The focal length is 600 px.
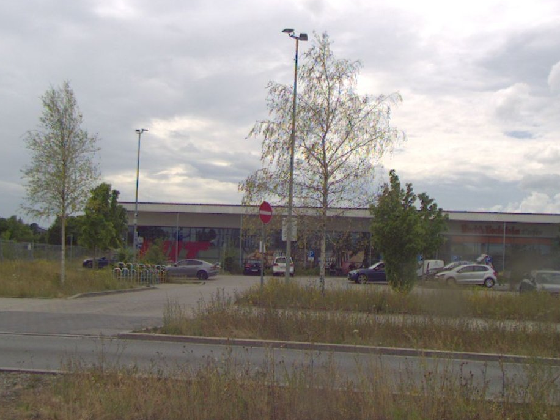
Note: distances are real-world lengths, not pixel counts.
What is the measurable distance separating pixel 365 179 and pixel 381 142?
4.47ft

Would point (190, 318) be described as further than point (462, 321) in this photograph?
No

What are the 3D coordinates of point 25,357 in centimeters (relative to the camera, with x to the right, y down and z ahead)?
(-329, 182, 746)

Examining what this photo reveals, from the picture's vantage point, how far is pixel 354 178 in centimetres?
1719

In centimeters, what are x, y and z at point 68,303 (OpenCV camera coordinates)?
(-520, 219, 1434)

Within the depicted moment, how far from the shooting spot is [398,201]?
23.5 metres

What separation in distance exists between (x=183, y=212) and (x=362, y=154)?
47.3 meters

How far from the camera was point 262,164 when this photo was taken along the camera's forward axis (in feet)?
60.3

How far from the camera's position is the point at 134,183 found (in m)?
44.2

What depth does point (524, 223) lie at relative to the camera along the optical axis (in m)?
64.3

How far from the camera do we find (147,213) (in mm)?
63913

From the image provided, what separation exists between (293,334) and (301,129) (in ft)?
29.5

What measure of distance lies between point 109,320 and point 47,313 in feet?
5.96

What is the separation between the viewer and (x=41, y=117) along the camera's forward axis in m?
20.2

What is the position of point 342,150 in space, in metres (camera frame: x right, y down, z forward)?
(1.92, -1.76, 19.22)

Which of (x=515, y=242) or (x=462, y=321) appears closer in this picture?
(x=462, y=321)

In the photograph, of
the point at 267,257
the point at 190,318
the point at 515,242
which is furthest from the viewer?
the point at 515,242

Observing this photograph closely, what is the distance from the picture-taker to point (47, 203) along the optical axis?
20.0 metres

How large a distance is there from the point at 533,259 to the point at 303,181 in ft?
171

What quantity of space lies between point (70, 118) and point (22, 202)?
3190 millimetres

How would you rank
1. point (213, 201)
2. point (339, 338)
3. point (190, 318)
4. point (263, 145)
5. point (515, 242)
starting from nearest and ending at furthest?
point (339, 338) < point (190, 318) < point (263, 145) < point (213, 201) < point (515, 242)

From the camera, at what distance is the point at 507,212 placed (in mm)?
59804

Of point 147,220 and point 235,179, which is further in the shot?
point 147,220
